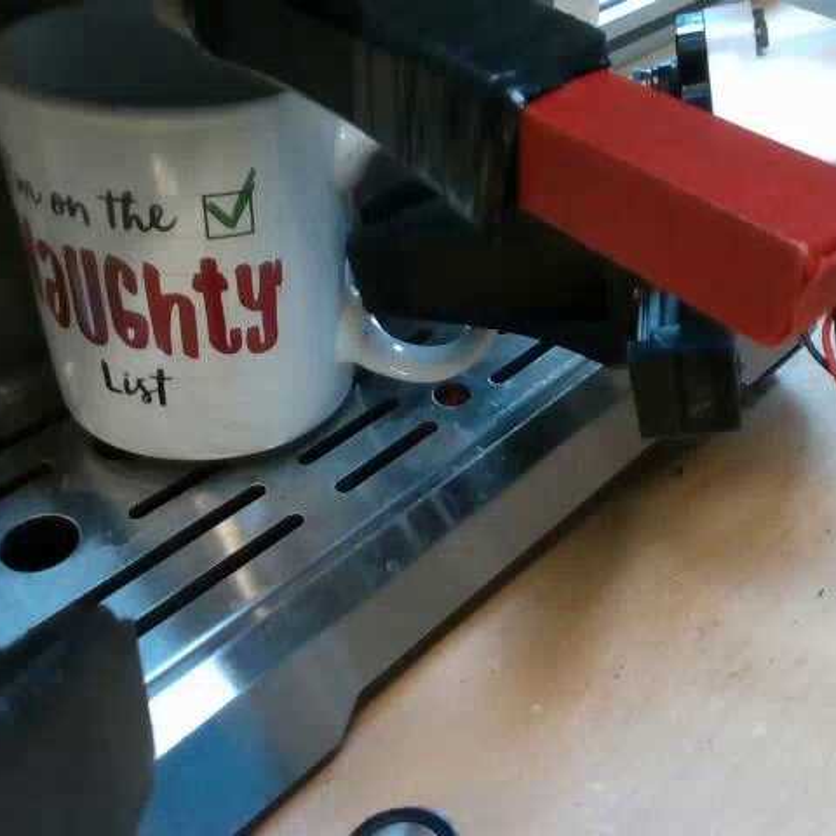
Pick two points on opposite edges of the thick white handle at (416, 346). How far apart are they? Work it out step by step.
Real size ≈ 3.8 cm
Endpoints: (339, 324), (473, 363)
Size in pixels = √((473 − 339)² + (363 − 324)²) = 140 px
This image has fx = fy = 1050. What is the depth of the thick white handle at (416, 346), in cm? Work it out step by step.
Depth = focal length × real size ÷ size in pixels = 1050 × 3.8 ÷ 140 = 28.5 cm
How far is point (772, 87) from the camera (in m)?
0.230
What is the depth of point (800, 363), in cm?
41.4
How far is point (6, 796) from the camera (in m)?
0.087
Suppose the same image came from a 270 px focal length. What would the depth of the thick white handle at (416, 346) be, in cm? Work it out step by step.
Depth = focal length × real size ÷ size in pixels = 270 × 3.8 ÷ 140 = 7.3 cm
